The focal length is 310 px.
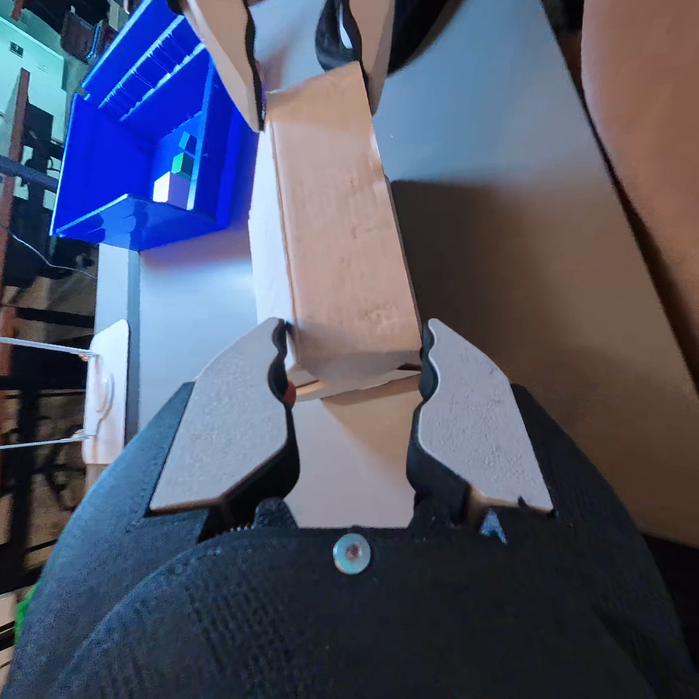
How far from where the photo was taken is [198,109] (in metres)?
0.427

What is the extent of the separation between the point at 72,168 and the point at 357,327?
579mm

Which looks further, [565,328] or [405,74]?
[405,74]

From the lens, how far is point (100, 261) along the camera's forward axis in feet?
2.052

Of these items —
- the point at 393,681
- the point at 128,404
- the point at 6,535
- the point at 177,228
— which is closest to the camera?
the point at 393,681

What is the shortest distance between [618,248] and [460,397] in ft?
0.465

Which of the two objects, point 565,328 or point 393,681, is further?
point 565,328

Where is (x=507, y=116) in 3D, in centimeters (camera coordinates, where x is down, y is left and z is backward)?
(-14.9, -10.2, -19.1)

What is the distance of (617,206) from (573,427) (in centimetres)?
11.7

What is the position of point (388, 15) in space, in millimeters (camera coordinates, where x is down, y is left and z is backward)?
(-163, -20, -146)

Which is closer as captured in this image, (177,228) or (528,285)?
(528,285)

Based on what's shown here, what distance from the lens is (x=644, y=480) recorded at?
141mm

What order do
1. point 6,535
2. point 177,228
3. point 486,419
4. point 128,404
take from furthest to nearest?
point 6,535, point 128,404, point 177,228, point 486,419

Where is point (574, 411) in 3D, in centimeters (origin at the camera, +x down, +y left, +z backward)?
(3.2, -11.7, -15.9)

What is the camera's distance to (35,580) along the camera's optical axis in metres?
1.398

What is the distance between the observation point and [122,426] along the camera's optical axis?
47.4cm

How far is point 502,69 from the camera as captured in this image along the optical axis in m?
0.195

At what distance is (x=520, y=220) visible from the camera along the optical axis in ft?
0.596

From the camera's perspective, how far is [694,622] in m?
0.117

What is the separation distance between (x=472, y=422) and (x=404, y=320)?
0.056m

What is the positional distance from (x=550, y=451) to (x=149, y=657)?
0.262 ft

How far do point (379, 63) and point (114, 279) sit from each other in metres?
0.602

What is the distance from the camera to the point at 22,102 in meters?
1.476
